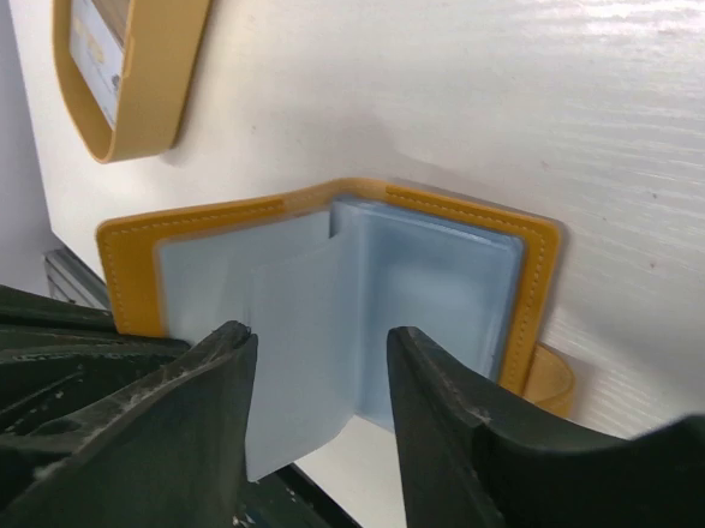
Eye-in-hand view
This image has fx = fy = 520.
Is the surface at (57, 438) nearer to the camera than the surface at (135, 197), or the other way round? the surface at (57, 438)
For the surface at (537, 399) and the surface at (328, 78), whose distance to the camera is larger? the surface at (328, 78)
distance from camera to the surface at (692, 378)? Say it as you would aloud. six inches
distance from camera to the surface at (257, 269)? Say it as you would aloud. seven inches
